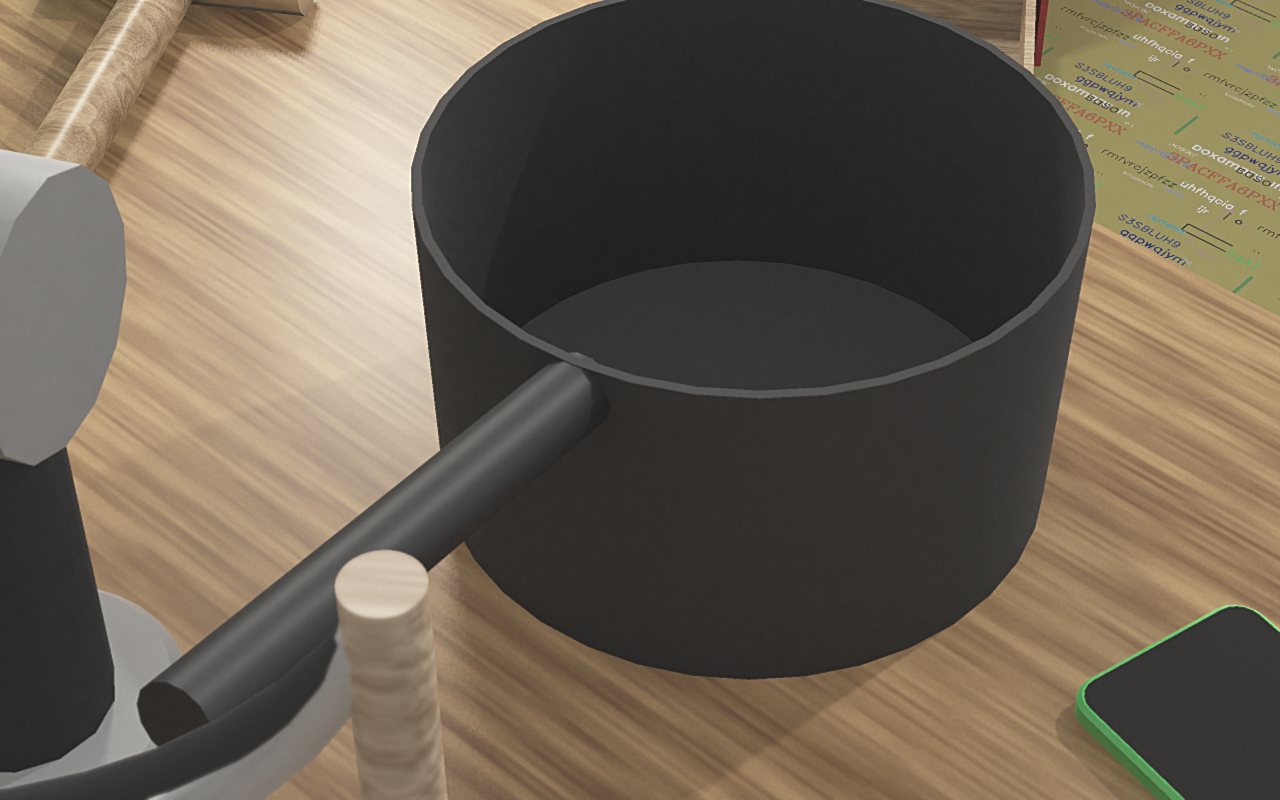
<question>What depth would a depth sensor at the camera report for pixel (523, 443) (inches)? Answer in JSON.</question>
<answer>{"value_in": 25.3}</answer>
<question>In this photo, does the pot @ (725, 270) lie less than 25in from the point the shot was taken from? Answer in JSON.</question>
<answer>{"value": false}</answer>
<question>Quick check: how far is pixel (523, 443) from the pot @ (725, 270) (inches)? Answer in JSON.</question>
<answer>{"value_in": 9.7}</answer>
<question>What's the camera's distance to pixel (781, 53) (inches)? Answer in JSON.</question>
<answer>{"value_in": 32.3}</answer>
